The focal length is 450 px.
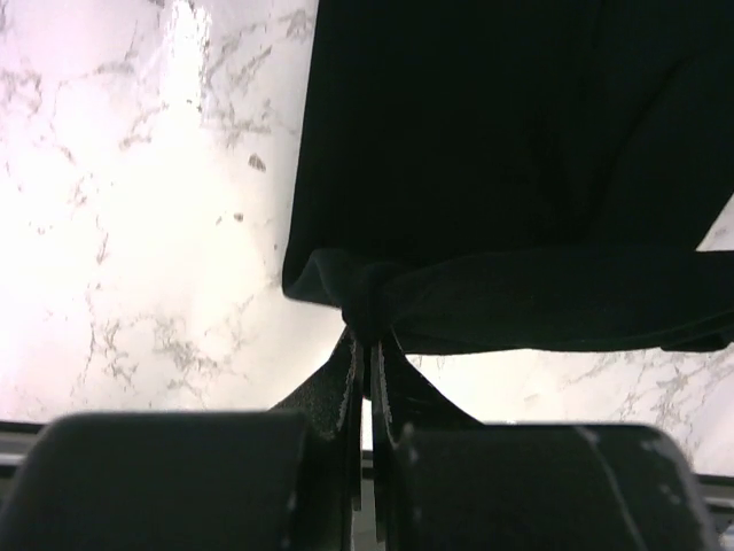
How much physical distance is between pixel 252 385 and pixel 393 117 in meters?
0.21

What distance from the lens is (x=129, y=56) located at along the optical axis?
0.21m

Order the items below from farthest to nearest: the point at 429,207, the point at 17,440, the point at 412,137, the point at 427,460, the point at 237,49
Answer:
the point at 17,440 → the point at 429,207 → the point at 412,137 → the point at 237,49 → the point at 427,460

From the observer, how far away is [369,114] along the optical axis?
23.3 cm

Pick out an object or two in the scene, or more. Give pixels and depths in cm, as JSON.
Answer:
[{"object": "pinched cloth", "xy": [371, 308], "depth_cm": 13.7}]

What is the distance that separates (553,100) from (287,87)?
0.14m

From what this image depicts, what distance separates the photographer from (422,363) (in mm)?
336

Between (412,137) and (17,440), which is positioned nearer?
(412,137)

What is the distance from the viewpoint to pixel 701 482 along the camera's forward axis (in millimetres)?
489

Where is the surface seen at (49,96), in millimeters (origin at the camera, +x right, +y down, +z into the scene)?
(-154, -86, 212)

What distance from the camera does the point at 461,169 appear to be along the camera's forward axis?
255 mm

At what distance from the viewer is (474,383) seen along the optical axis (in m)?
0.36

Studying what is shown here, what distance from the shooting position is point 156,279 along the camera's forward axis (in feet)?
0.88

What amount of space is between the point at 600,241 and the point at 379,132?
15.8 cm

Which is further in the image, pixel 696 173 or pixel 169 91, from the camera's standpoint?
pixel 696 173

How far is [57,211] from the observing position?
23.9cm

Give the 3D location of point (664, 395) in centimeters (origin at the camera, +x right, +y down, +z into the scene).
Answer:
(26.6, 10.8, 40.6)

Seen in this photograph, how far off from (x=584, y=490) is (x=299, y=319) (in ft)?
0.91
